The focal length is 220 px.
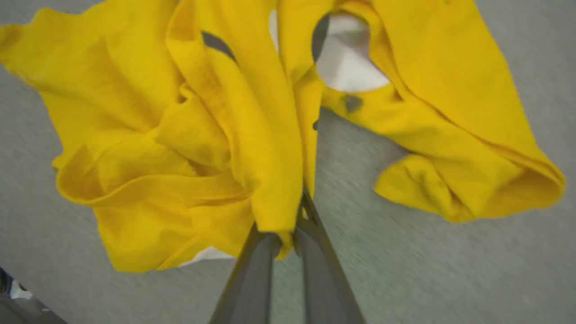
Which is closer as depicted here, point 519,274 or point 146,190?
point 146,190

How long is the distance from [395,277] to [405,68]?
0.112 meters

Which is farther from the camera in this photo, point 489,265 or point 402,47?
point 489,265

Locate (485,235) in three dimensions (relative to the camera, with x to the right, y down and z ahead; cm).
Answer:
(12.1, 4.5, 13.0)

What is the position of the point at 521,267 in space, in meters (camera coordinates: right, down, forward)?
(0.152, 0.068, 0.134)

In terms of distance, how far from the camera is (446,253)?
12.7cm

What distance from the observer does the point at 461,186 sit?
0.107m

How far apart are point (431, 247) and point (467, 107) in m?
0.079

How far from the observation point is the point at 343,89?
10.9 cm

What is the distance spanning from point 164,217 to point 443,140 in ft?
0.481

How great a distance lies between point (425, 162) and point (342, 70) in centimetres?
6.2

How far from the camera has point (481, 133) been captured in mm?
106

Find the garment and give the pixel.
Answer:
(179,134)

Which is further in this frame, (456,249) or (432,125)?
(456,249)

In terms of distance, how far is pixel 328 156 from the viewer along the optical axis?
4.72 inches

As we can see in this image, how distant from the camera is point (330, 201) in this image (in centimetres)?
12.0

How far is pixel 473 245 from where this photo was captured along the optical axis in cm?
12.9

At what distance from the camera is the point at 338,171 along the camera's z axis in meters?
0.120
